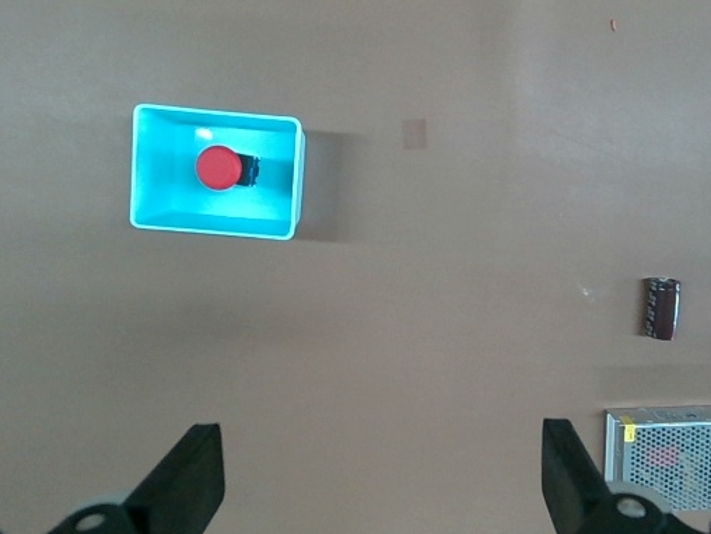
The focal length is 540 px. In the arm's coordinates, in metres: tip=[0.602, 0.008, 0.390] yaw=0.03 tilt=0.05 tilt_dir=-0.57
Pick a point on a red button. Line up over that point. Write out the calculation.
Red button: at (217, 166)
Where the gripper would land: (395, 245)
Gap right in the picture ≈ -0.151 m
Gap up in the picture ≈ 0.085 m
Picture right, in the arm's axes = (cos(yaw), sin(yaw)) = (cos(0.03), sin(0.03)) = (1.000, 0.030)
Picture up, in the arm's axes = (-sin(yaw), cos(yaw)) = (-0.030, 1.000)
Move = gap right * picture right + gap up * picture up = -0.151 * (1.000, 0.030) + 0.085 * (-0.030, 1.000) = (-0.154, 0.080) m
Target = tip + move = (0.602, 0.008) + (-0.154, 0.080) = (0.448, 0.088) m
Distance to move = sqrt((-0.154)^2 + 0.080^2) = 0.174 m
Lined up to begin with (within 0.02 m)? 0.174 >= 0.02, so no
